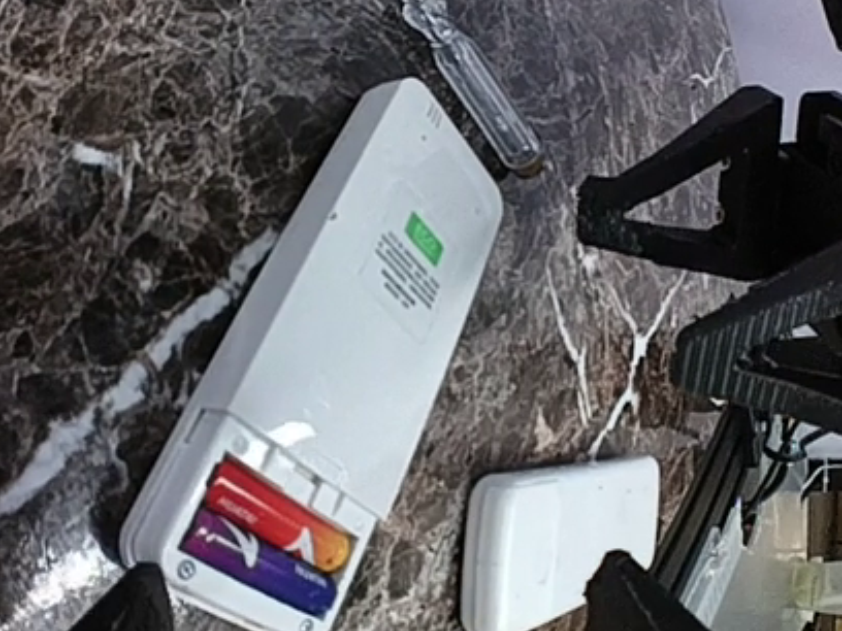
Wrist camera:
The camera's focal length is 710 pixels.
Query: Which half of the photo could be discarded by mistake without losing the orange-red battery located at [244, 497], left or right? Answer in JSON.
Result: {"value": "right"}
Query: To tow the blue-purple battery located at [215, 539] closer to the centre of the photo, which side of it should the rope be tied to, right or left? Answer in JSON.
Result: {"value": "right"}
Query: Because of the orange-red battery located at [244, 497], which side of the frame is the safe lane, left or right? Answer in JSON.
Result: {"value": "right"}
